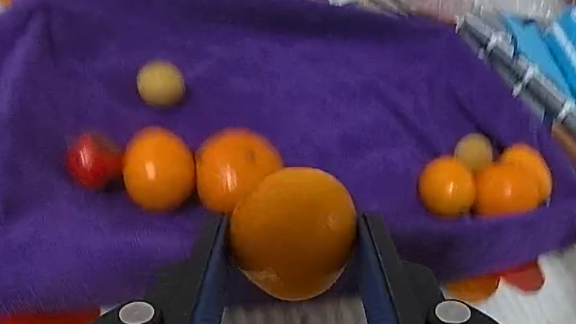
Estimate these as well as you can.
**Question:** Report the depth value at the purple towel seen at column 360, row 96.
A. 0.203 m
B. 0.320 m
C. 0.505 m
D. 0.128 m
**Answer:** B.

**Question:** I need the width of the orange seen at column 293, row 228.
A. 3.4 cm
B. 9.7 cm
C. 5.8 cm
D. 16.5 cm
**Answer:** A.

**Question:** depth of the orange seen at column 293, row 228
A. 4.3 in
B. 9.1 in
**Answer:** A.

